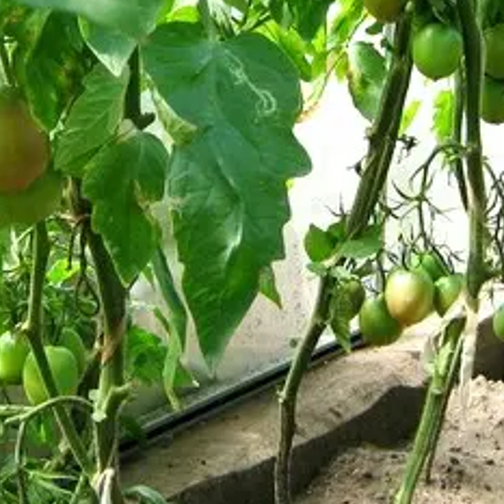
Judging by depth only, is the spot at pixel (373,479) nearer to the viewer than the plant stem at (463,323)? Yes or no?

no

depth check: the green leaf at (226,163) vs the spot at pixel (139,152), which is farther

spot at pixel (139,152)

What's the spatial distance between the plant stem at (463,323) and the green leaf at (226,163) (cm)? Leave out the unit.

86

The spot at pixel (217,254) and the spot at pixel (362,494): which one is nearer to the camera?

spot at pixel (217,254)

Can you estimate how far the spot at pixel (217,254) is from the spot at pixel (139,152) (cm)? Leave out the unit.

24

